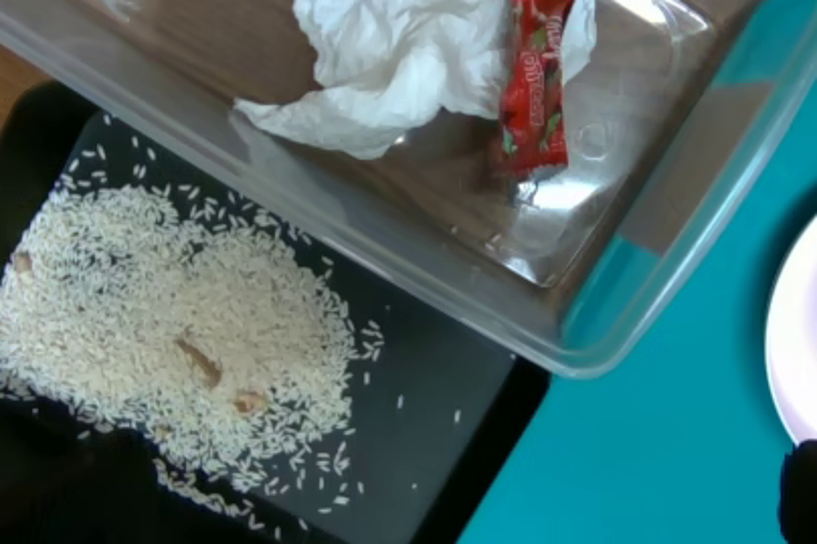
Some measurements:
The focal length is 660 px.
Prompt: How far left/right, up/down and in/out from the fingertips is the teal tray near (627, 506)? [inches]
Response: right: 3.3, down: 8.5, forward: 7.2

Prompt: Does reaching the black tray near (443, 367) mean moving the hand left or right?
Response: left

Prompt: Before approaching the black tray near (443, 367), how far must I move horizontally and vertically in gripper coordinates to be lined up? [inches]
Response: left: 0.6, down: 5.5

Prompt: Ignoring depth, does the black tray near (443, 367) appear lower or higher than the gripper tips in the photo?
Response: higher

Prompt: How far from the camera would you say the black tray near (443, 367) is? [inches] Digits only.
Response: 13.5

